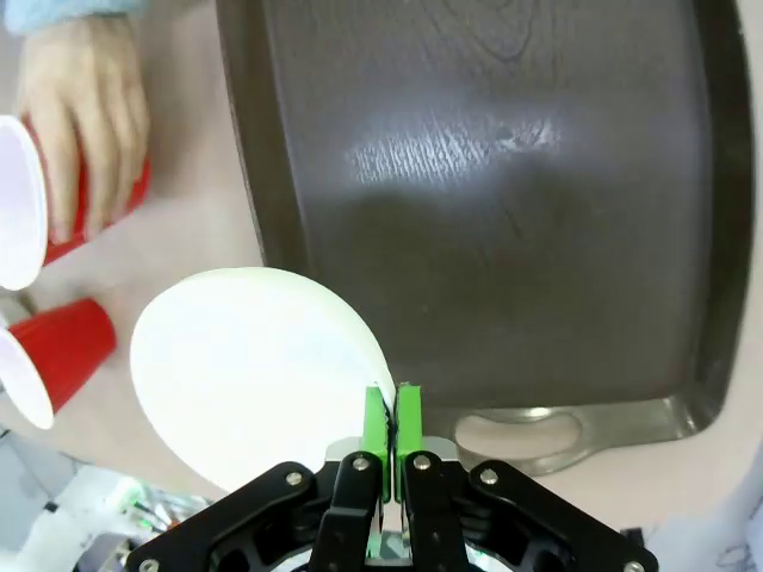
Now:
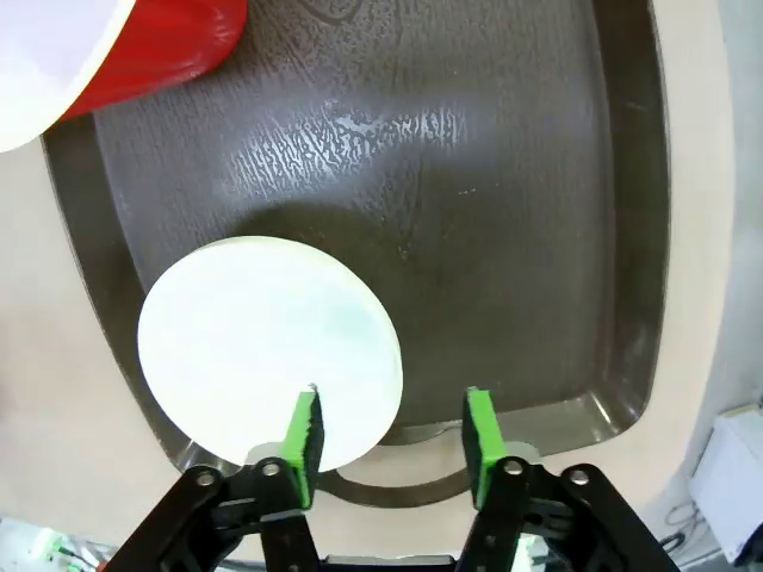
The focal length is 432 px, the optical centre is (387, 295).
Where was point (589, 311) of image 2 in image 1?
[683, 323]
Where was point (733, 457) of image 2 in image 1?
out of view
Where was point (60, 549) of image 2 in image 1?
[135, 504]
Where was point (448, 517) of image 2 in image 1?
hidden
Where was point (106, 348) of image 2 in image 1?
hidden
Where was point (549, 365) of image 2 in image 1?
[646, 366]
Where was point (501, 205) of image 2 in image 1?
[623, 227]
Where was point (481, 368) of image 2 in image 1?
[591, 362]
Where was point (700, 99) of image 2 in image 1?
out of view
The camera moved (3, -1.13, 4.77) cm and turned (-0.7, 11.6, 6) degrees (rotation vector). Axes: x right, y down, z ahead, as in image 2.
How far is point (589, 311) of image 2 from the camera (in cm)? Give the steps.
Same point in image 1: (683, 323)
Lens distortion: too large to triangulate
Estimated depth ≈ 21.4 cm
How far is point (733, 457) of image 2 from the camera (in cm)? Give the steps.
Same point in image 1: out of view, so can't triangulate
Estimated depth ≈ 128.6 cm
